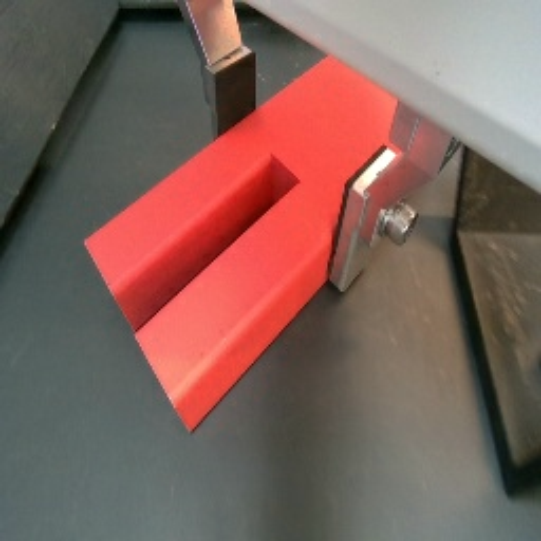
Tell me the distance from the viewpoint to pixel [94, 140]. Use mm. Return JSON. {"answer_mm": 188}
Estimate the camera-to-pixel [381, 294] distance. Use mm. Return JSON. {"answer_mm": 137}
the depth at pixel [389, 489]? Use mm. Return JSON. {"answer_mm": 106}
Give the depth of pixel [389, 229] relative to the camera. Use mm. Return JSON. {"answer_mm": 116}
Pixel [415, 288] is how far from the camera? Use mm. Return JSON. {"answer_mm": 138}
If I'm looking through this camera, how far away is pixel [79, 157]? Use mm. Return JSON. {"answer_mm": 182}
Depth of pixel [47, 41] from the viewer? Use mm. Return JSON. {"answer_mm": 190}
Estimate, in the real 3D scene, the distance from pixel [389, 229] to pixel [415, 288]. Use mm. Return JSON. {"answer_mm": 33}
